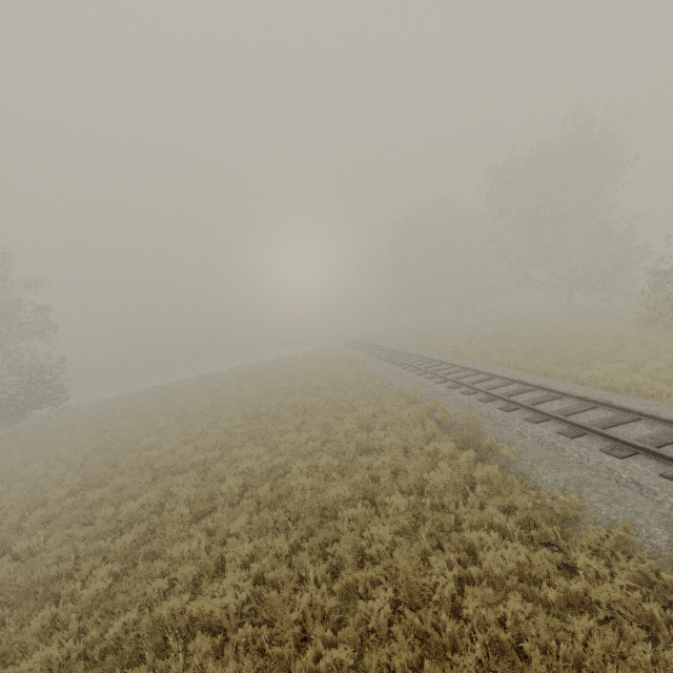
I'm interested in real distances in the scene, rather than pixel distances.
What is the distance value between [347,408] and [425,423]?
448cm

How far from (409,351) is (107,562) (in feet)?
72.2

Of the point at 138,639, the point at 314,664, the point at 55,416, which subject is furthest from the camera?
the point at 55,416

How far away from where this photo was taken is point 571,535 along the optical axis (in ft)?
19.5

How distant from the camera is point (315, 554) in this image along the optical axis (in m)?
6.43

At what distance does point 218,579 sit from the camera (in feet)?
21.1

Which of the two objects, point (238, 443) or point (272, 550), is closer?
point (272, 550)

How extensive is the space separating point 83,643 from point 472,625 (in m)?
6.59

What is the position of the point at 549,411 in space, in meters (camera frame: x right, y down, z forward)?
(5.99, 2.11, 9.46)

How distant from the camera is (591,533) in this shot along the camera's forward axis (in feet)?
17.5

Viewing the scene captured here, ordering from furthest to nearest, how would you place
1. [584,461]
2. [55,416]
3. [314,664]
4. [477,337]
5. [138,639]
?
[55,416] → [477,337] → [584,461] → [138,639] → [314,664]

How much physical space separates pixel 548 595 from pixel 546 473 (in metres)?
3.07

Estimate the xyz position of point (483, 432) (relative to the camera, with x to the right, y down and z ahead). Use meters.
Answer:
(4.33, 2.84, 9.92)

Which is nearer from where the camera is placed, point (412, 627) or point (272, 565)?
point (412, 627)

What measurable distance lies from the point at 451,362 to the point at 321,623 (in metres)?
16.1

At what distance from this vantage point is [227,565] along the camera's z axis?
6875 millimetres

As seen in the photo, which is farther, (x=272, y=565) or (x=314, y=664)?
(x=272, y=565)

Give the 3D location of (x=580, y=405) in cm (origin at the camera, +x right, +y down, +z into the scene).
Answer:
(718, 202, 988)

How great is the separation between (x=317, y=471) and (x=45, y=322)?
28.2 meters

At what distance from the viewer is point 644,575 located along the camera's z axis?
4.74m

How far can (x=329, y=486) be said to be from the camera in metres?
8.80

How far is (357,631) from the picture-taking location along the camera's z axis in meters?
4.88

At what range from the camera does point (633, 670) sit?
156 inches
